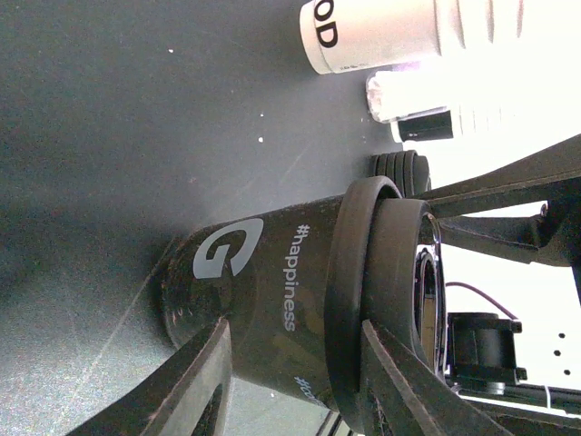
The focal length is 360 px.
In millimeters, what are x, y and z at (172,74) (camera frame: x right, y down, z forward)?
(-57, -70, 170)

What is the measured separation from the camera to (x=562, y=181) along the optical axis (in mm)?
112

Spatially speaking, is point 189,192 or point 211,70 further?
point 211,70

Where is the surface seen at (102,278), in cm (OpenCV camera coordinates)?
(-7.0, 2.1, 13.1)

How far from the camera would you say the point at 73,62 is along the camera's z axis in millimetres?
128

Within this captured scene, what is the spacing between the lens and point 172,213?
0.537ft

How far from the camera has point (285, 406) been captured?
23.8 cm

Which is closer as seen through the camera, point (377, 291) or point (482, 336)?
point (377, 291)

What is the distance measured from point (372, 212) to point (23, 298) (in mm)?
110

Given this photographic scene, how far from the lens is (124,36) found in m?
0.15

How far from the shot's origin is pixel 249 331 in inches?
4.57

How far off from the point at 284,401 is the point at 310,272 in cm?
16.8

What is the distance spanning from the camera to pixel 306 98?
303mm

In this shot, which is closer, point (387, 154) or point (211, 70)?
point (211, 70)

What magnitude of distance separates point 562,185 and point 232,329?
118 mm

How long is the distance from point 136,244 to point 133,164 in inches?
1.30

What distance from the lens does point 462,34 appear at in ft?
0.84

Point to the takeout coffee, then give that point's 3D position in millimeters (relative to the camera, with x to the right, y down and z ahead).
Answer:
(281, 300), at (-3, 24, 110)
